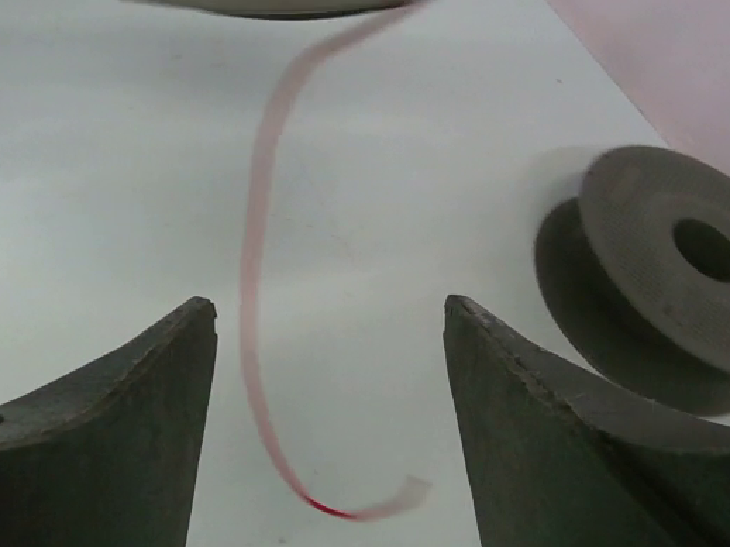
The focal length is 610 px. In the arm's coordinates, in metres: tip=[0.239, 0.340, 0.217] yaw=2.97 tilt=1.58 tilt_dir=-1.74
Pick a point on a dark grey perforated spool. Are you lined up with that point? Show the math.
Dark grey perforated spool: pixel (709, 264)
Where the gripper would land if lowered straight down: (328, 308)
Gap right in the image ~ 0.322 m
Gap up in the image ~ 0.181 m
Image right, in the arm's axes = (cos(yaw), sin(yaw)) = (cos(2.97), sin(2.97)) = (-0.985, 0.171)
Image up, in the arm's axes = (-sin(yaw), cos(yaw)) = (-0.171, -0.985)
Move = gap right * image right + gap up * image up = 0.322 * (-0.985, 0.171) + 0.181 * (-0.171, -0.985) = (-0.348, -0.123) m
Goal = tip + move = (0.239, 0.340) + (-0.348, -0.123) = (-0.109, 0.217) m
Length of the move = sqrt((-0.348)**2 + (-0.123)**2) = 0.369 m
Lined up (within 0.02 m)? 0.369 >= 0.02, so no
